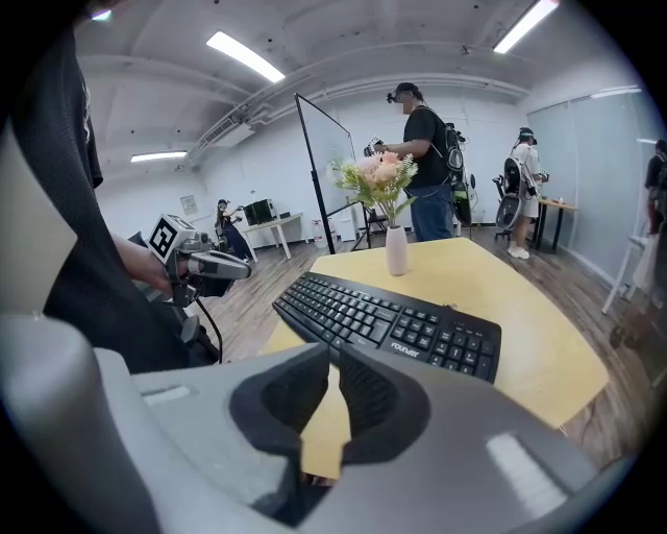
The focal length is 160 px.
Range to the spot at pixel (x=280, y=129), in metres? 2.597m
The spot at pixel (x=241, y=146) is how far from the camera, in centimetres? 285.9cm
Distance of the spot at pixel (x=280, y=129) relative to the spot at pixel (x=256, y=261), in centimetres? 288.2cm
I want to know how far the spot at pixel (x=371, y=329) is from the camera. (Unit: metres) 0.229m
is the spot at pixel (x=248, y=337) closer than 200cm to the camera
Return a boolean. True
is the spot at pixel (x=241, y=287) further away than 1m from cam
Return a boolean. True
